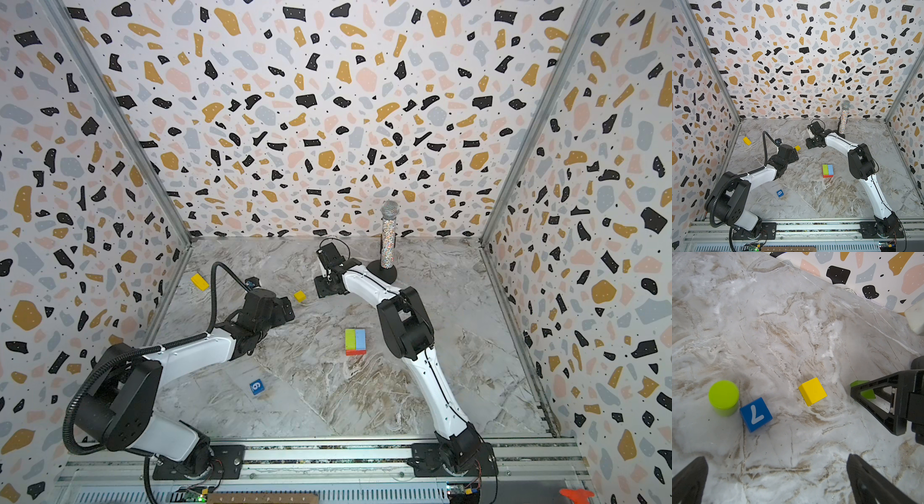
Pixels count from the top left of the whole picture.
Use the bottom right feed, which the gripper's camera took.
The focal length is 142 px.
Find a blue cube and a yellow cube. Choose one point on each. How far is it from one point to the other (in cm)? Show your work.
Blue cube: pixel (756, 414), depth: about 17.0 cm
Yellow cube: pixel (812, 391), depth: about 20.2 cm
Gap across the image: about 7.9 cm
Depth gap = 20.2 - 17.0 = 3.2 cm
Distance = sqrt(gap across the image^2 + depth gap^2) = sqrt(7.9^2 + 3.2^2) = 8.5 cm
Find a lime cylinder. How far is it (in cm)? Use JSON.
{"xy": [723, 397], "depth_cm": 14.5}
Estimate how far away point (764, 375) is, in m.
0.21
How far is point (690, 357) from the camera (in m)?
0.19
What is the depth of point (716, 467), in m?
0.15
